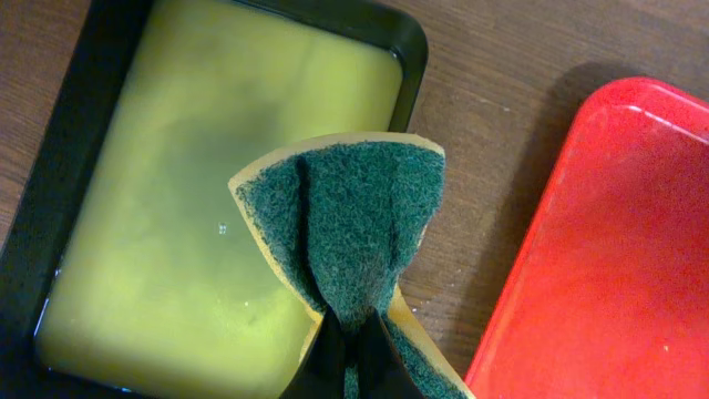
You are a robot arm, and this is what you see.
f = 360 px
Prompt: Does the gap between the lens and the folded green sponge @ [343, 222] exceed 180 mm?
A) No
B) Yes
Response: A

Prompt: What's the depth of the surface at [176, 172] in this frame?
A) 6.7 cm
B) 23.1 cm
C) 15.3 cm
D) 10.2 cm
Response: B

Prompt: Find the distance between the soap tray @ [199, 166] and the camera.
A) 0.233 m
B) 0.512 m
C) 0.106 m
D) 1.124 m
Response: A

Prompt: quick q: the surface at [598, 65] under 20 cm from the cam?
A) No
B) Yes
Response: A

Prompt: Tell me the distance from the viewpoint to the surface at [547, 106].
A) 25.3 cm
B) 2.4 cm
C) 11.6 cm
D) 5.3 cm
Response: A

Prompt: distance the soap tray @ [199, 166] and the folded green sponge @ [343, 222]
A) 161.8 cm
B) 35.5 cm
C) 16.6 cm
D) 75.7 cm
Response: C

